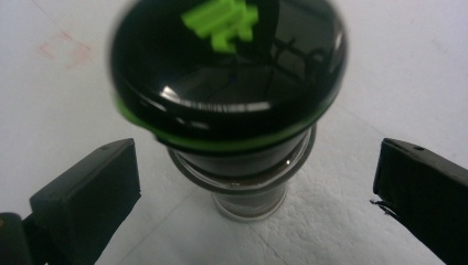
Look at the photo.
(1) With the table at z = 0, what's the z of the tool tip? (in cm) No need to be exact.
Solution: I'd estimate 3 centimetres.
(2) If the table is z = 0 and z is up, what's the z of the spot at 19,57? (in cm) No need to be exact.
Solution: It's 0 centimetres up.
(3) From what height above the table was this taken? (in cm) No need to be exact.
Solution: It's 14 centimetres up.
